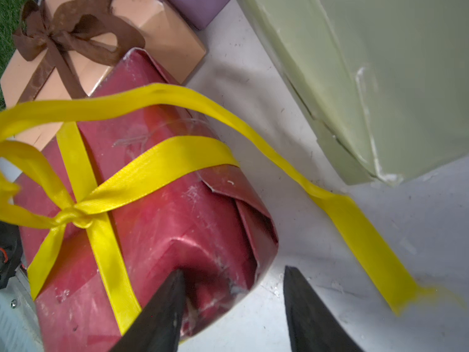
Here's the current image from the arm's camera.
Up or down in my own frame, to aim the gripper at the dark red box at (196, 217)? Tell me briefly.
You'd move up.

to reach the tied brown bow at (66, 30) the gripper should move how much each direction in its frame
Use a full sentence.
I'd say 124 mm to the left, 100 mm up and 115 mm forward.

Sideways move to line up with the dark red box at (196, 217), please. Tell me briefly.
16 mm to the left, roughly.

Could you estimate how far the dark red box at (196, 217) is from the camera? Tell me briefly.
It's roughly 91 mm from the lens.

